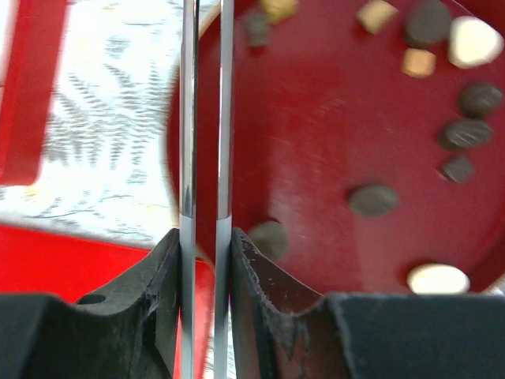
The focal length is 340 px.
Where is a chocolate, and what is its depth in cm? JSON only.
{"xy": [430, 17], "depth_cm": 25.9}
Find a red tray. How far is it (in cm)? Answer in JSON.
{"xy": [339, 120], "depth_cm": 28.3}
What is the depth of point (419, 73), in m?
0.27
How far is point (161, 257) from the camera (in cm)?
10.5
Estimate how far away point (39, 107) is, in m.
0.29
